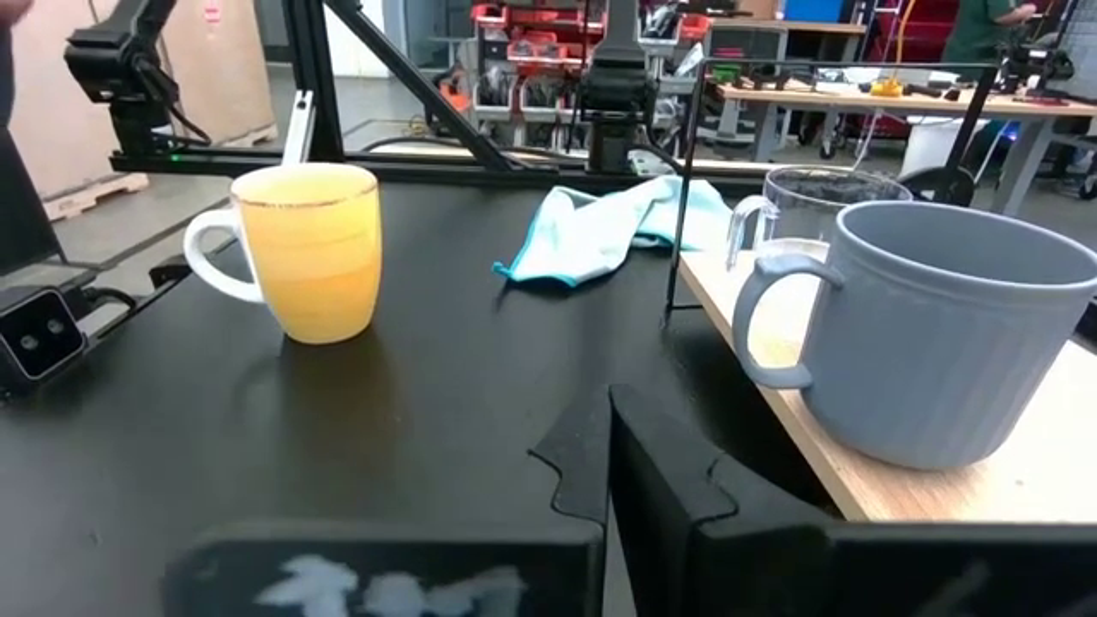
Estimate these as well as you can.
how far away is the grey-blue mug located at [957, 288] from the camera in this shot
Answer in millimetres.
181 millimetres.
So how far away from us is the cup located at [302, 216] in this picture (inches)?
12.3 inches.
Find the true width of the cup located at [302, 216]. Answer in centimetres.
11.5 centimetres.
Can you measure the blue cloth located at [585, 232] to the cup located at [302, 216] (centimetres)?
27.1 centimetres.
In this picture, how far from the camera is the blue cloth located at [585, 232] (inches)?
20.5 inches.
